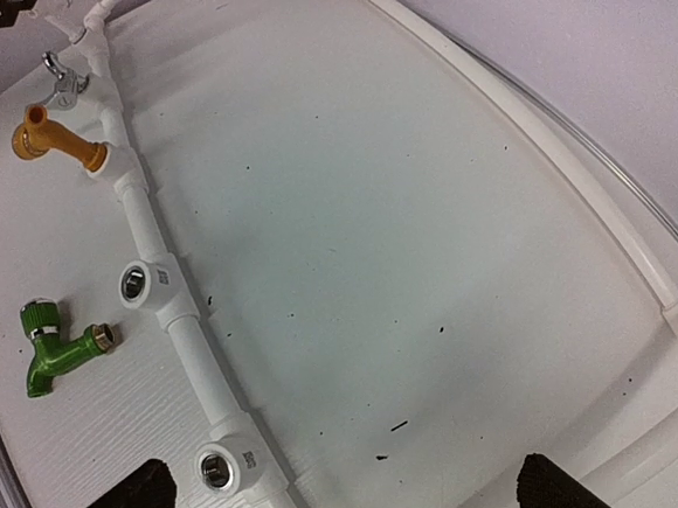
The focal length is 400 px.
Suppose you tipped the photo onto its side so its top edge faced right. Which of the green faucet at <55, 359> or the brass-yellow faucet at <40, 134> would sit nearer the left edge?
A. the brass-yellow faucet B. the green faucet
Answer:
B
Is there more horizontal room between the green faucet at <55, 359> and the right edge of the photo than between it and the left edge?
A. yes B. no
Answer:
A
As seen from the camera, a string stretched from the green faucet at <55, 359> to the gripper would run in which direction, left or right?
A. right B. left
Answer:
A
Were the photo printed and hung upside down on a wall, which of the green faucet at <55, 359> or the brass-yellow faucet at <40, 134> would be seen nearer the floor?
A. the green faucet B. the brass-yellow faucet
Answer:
B
